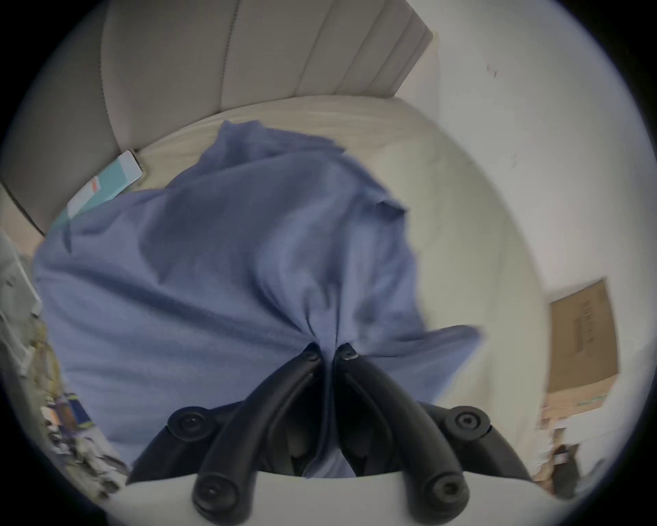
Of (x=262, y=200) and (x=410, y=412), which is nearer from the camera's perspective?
(x=410, y=412)

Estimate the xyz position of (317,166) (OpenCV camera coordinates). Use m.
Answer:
(-0.012, -0.099, 0.181)

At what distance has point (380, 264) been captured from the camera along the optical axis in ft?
0.618

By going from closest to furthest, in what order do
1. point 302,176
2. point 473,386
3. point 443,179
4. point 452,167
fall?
1. point 302,176
2. point 473,386
3. point 443,179
4. point 452,167

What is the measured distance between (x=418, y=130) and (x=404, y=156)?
25.1 centimetres

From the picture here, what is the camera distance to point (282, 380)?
0.069m

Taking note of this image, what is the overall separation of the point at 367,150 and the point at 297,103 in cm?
16.4

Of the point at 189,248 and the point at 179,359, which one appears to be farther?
the point at 189,248

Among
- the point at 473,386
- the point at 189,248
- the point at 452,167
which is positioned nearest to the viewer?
the point at 189,248

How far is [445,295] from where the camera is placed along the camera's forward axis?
222 millimetres

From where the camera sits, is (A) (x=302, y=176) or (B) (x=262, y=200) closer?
(B) (x=262, y=200)

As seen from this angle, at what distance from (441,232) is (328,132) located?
0.232 meters

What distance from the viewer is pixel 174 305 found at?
10.9 cm

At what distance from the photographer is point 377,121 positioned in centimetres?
35.0

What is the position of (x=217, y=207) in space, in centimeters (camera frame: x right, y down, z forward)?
(-9.1, -4.7, 13.9)

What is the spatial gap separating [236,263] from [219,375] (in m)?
0.081

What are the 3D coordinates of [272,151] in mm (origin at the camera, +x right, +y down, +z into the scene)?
(-61, -121, 184)

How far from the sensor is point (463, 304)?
234mm

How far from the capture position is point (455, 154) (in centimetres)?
50.6

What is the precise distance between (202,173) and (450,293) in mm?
324

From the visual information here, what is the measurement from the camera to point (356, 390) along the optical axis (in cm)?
6.9

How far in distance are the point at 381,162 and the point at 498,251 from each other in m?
0.372

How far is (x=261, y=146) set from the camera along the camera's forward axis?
0.595ft
